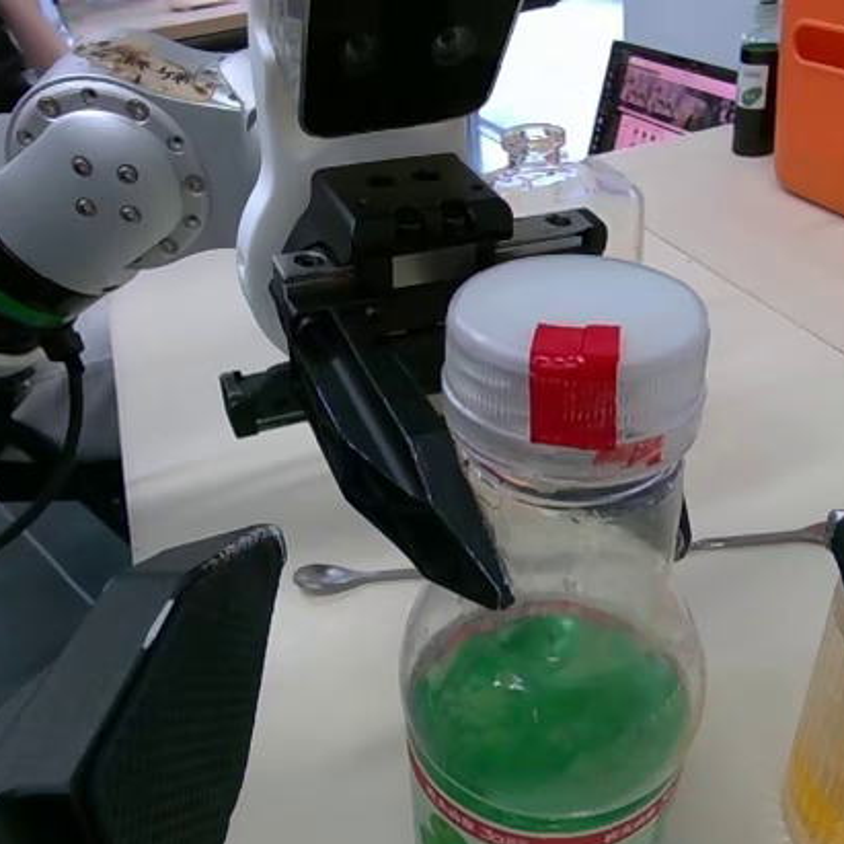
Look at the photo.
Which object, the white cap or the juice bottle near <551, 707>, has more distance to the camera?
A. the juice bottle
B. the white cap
A
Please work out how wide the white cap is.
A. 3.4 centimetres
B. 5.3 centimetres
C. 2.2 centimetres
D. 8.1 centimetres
A
